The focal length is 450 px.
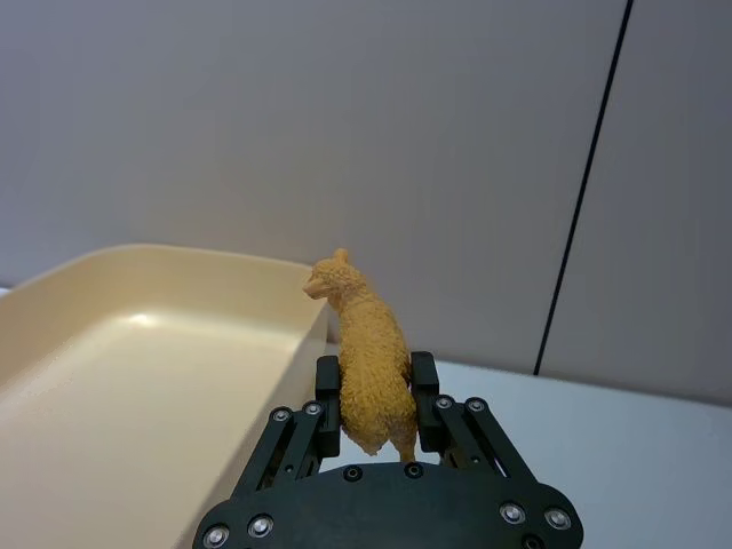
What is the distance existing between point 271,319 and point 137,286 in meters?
0.14

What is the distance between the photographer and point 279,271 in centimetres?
43.2

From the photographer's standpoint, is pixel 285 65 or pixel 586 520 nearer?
pixel 586 520

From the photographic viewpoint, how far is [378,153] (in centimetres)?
37.1

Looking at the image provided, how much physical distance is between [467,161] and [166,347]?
321 mm

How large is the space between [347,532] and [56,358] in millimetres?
396

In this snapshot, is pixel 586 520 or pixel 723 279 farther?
pixel 723 279

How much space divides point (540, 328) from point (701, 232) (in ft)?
0.47

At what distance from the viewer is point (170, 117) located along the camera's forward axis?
39.5 centimetres

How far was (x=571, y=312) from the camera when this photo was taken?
1.296 feet

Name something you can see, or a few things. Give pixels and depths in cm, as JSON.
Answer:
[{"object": "toy", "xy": [373, 356], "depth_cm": 16.4}, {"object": "box", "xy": [81, 343], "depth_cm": 41.5}]

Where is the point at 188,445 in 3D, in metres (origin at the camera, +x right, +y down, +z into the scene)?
(-0.129, 0.125, 0.328)

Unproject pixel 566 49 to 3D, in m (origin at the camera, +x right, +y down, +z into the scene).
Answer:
(0.139, -0.155, 0.307)

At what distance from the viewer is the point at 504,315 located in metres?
0.41

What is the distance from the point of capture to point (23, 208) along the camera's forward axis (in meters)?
0.47

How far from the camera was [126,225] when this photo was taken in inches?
17.97

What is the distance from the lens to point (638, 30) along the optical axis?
0.957ft

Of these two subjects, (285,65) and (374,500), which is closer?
(374,500)
